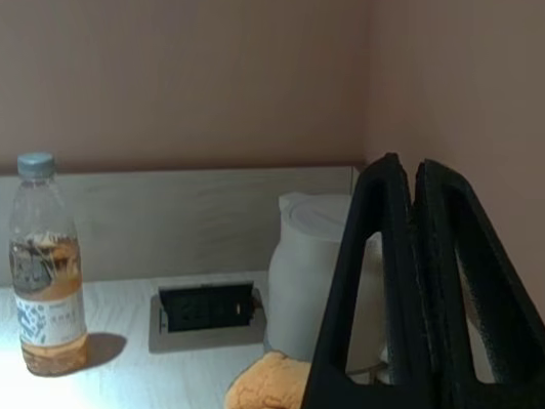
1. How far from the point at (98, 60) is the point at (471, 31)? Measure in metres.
0.461 m
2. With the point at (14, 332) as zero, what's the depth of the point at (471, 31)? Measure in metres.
-0.249 m
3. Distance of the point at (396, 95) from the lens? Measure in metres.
0.750 m
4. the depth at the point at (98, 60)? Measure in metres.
0.822 m
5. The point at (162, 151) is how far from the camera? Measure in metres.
0.876 m
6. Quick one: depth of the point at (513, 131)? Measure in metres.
0.492 m
